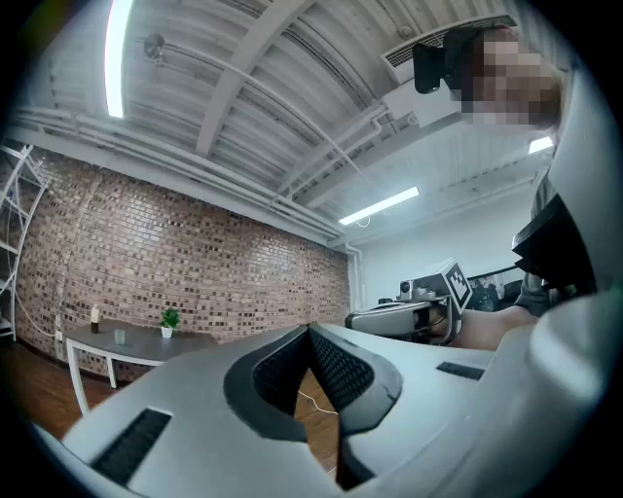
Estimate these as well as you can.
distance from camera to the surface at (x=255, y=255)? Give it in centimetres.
207 cm
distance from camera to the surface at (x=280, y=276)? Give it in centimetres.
229 cm
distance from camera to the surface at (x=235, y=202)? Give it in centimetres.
200 cm
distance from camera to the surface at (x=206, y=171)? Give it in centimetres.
154 cm
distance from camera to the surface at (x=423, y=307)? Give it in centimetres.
14 cm
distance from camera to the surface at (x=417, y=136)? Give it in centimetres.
113 cm
